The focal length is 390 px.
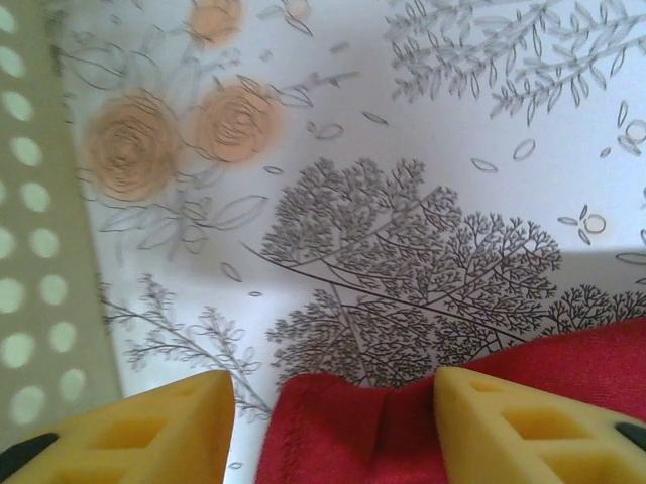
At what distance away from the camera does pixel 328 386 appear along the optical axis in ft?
0.39

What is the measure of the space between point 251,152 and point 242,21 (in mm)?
46

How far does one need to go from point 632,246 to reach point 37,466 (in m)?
0.14

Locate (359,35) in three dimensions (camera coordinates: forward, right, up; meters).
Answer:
(0.127, 0.011, 0.067)

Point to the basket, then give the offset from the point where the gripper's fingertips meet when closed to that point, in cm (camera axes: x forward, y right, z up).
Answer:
[35,253], offset (2.3, -8.9, 3.1)

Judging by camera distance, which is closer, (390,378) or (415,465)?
(415,465)

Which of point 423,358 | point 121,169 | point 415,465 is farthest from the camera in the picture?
point 121,169

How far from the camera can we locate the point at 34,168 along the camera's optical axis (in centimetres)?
12.3

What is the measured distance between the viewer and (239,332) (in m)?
0.13

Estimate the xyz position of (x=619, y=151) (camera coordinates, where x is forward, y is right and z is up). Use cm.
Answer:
(11.3, 8.5, 2.6)

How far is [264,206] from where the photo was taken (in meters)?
0.13

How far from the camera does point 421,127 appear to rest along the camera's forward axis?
0.404ft

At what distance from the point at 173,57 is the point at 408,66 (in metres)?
0.08

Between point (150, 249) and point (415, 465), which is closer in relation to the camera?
point (415, 465)

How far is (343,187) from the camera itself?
0.418ft

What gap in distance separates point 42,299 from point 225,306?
0.05m

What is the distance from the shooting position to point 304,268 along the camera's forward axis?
0.13 meters

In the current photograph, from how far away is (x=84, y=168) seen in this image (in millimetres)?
145
